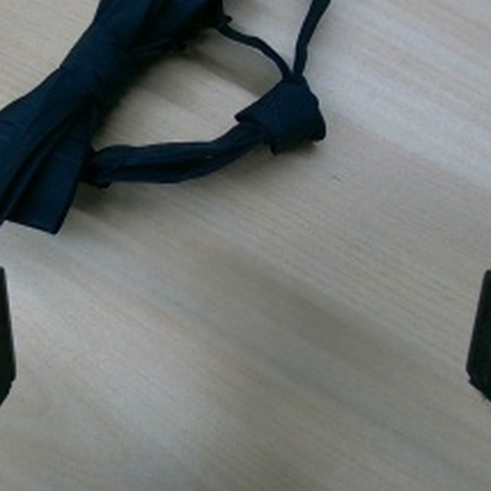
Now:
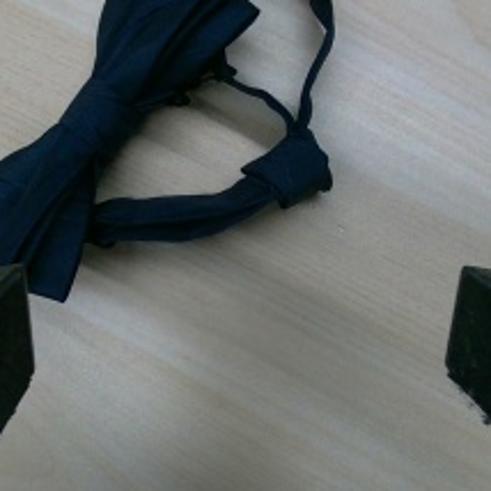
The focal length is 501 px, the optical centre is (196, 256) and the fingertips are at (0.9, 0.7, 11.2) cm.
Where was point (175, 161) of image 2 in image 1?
[174, 112]
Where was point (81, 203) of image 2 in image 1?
[76, 142]
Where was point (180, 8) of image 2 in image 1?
out of view
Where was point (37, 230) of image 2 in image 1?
[32, 163]
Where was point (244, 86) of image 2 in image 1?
[238, 33]
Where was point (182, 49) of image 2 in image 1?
out of view
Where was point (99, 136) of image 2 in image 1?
[97, 79]
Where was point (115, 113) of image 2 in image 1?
[113, 57]
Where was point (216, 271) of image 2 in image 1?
[210, 220]
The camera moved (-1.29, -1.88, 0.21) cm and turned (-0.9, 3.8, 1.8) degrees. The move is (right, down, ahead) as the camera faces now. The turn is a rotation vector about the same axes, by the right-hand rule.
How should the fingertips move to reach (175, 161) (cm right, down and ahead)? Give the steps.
Same point in image 1: (174, 112)
Lens distortion: small
With the camera's turn undone = (174, 112) rotated by (0.9, -3.8, -1.8) degrees = (136, 104)
Parallax in y = 104 − 161 = -57 px
Pixels from centre = 104 − 256 = -152 px
Depth = (focal length × move down − pixels from centre × move ahead) / parallax = (501 × (-1.88) − (-152) × 0.21) / (-57) = (-941.88 − (-31.92)) / (-57) = -909.96 / (-57) = 16.0 cm
Right of the camera = (x − centre x) × depth / focal length = (175 − 196) × 16.0 / 501 = -0.7 cm
Down from the camera = (y − centre y) × depth / focal length = (161 − 256) × 16.0 / 501 = -3.0 cm
Offset = (right, down, depth) − fingertips = (-0.7, -3.0, 16.0) − (0.9, 0.7, 11.2) = (-1.6, -3.7, 4.8) cm
Would the fingertips close on that exact spot? no
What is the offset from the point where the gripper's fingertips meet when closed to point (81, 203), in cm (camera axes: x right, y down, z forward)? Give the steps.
Same point in image 1: (76, 142)
Lens distortion: small
With the camera's turn undone = (76, 142) rotated by (0.9, -3.8, -1.8) degrees = (36, 136)
Parallax in y = 136 − 203 = -67 px
Pixels from centre = 136 − 256 = -120 px
Depth = (focal length × move down − pixels from centre × move ahead) / parallax = (501 × (-1.88) − (-120) × 0.21) / (-67) = (-941.88 − (-25.2)) / (-67) = -916.68 / (-67) = 13.7 cm
Right of the camera = (x − centre x) × depth / focal length = (81 − 196) × 13.7 / 501 = -3.1 cm
Down from the camera = (y − centre y) × depth / focal length = (203 − 256) × 13.7 / 501 = -1.4 cm
Offset = (right, down, depth) − fingertips = (-3.1, -1.4, 13.7) − (0.9, 0.7, 11.2) = (-4.0, -2.1, 2.5) cm
Would the fingertips close on that exact spot? no
